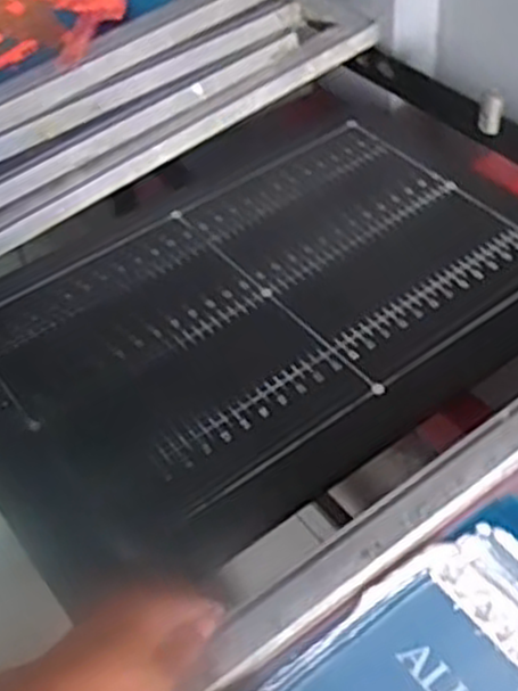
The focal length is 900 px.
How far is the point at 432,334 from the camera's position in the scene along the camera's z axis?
80.6 cm

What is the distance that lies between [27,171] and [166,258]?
164mm

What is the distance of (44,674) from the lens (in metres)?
0.531

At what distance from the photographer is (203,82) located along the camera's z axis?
38.14 inches

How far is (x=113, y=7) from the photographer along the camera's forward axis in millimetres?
987

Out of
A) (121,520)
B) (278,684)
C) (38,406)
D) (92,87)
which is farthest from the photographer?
(92,87)

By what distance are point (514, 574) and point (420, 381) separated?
0.624 feet

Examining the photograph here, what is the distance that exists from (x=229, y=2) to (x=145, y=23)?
9.8 centimetres

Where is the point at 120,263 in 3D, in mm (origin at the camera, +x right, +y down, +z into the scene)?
(-140, -83, 901)

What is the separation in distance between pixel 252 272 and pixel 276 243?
0.042m

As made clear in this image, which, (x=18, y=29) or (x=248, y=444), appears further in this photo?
(x=18, y=29)

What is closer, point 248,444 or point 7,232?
point 248,444

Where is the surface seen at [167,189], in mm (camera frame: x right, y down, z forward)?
(-99, -171, 973)

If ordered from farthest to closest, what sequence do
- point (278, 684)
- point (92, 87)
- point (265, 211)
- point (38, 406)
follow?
point (265, 211)
point (92, 87)
point (38, 406)
point (278, 684)

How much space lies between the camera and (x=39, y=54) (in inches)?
35.90

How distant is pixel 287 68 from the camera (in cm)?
100.8

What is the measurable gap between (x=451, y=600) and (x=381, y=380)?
8.10 inches

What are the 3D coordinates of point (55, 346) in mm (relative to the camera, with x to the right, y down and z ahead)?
(-189, 1, 837)

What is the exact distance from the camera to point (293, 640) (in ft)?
2.023

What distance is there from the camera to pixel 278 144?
1.027 metres

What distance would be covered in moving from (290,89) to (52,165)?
29.2 cm

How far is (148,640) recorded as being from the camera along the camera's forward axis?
1.834 feet

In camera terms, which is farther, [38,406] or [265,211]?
[265,211]
